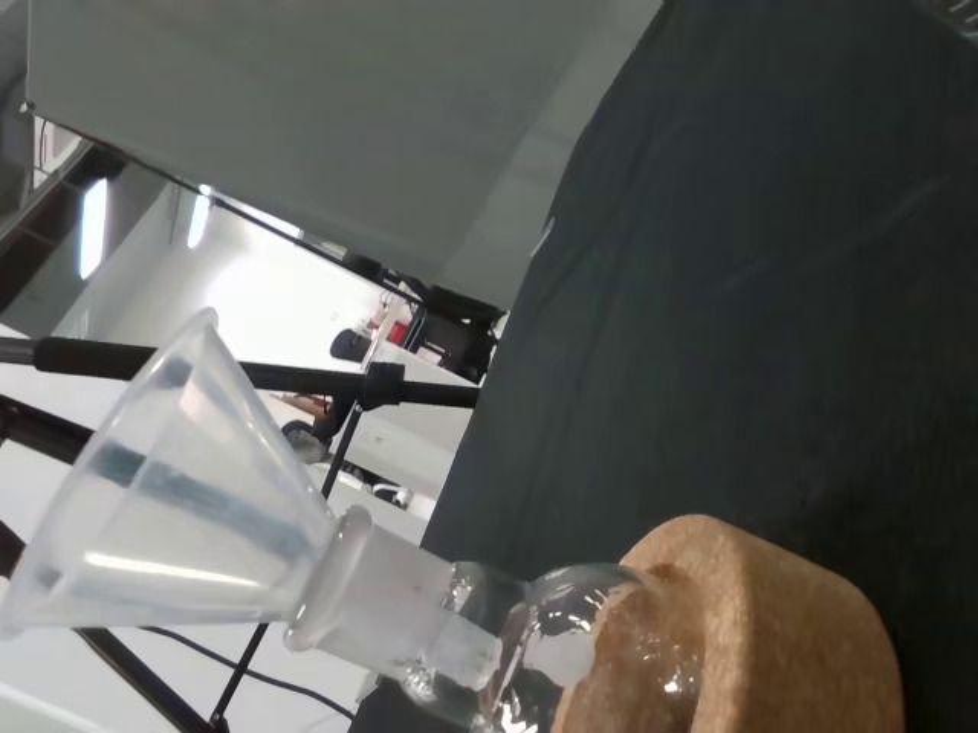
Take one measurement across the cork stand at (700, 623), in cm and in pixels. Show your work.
Real size ≈ 4.9 cm
Edge pixels: (595, 623), (882, 623)
Size in the image = 882 - 595 = 287 px
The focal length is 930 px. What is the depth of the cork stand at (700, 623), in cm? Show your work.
Depth = focal length * real size / size in the image = 930 * 4.9 / 287 = 15.9 cm
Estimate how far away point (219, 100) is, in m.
1.257
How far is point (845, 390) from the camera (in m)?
0.213
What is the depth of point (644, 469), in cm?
31.1
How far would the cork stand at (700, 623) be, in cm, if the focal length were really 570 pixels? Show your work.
Depth = focal length * real size / size in the image = 570 * 4.9 / 287 = 9.7 cm
